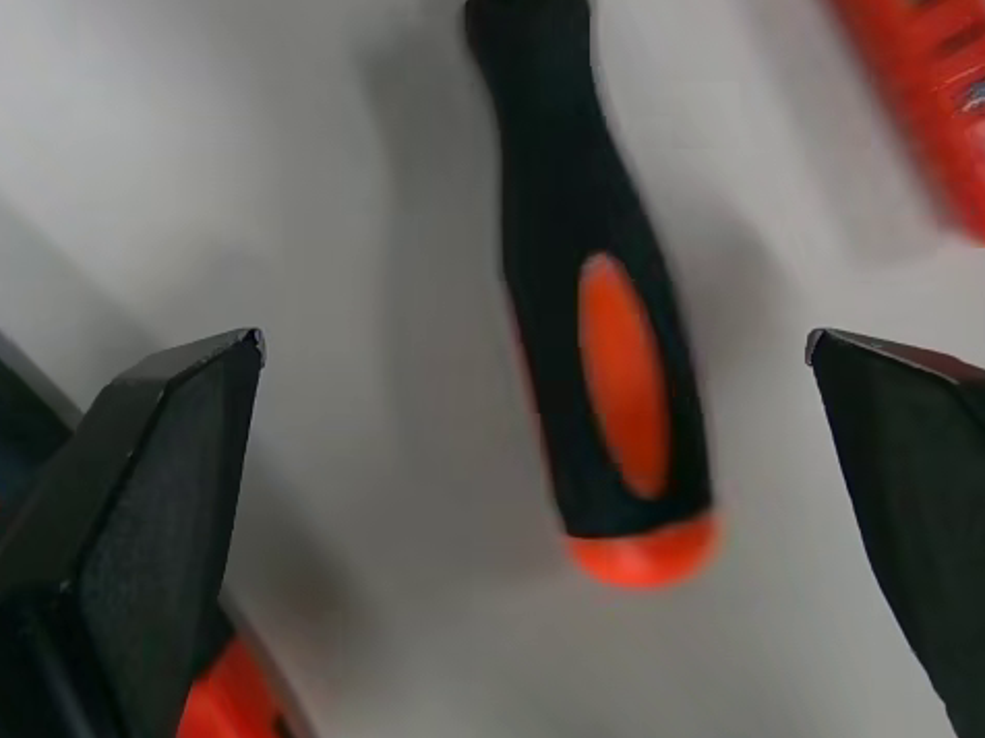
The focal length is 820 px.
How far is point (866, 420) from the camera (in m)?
0.091
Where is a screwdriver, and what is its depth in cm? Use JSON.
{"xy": [605, 346], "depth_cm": 10.5}
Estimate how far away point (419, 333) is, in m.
0.124
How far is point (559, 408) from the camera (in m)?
0.108
